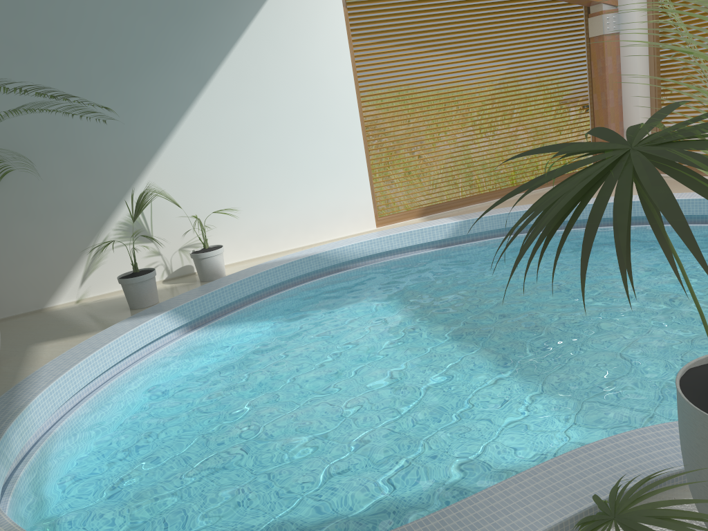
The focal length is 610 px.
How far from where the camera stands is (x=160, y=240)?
7.70m

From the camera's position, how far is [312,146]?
8212 millimetres

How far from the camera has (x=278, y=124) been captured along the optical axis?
7.99 meters

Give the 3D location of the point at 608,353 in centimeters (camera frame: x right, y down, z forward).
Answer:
(187, 65, 450)

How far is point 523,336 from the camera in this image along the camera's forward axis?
198 inches

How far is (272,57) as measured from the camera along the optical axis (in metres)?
7.81

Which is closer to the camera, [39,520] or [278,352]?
[39,520]

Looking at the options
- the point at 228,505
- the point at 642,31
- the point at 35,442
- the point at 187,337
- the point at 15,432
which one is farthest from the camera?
the point at 642,31

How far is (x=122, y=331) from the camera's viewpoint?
5.77 m

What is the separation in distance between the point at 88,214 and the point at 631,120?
26.2 feet

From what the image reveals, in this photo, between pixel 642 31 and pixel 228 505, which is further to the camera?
pixel 642 31

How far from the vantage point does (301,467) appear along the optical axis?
370cm

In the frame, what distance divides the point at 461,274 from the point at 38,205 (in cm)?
496

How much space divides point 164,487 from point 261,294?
372 cm

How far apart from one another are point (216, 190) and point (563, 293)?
14.5 ft

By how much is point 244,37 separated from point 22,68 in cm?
255

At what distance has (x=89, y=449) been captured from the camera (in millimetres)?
4333

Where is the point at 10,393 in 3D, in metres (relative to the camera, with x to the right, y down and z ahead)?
(-2.63, 0.98, 4.70)

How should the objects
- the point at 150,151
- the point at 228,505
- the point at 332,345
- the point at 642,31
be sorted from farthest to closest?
1. the point at 642,31
2. the point at 150,151
3. the point at 332,345
4. the point at 228,505

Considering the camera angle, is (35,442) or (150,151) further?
(150,151)

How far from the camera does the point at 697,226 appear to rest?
7334 mm

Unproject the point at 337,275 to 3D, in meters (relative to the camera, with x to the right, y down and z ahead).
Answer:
(-0.21, 0.13, 7.76)

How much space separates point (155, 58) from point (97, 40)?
25.6 inches
